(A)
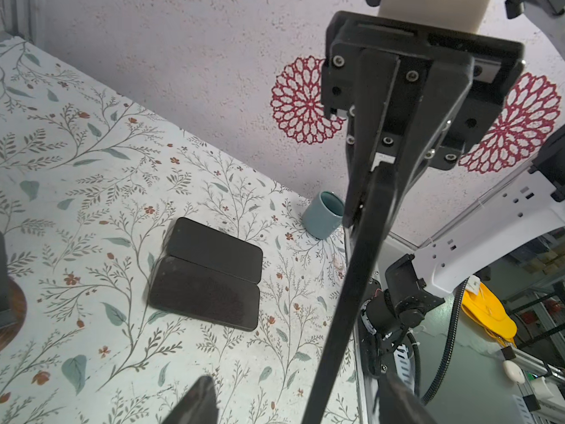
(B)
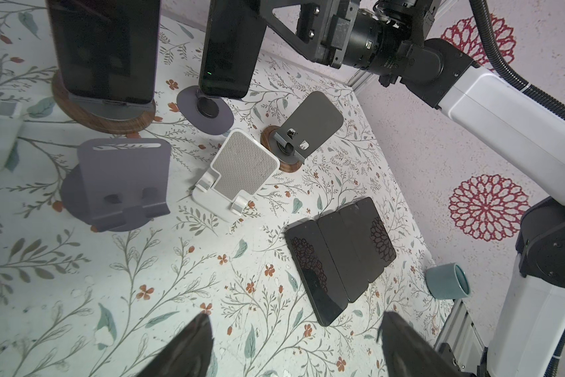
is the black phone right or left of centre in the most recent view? Left
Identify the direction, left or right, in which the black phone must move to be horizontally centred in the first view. Right
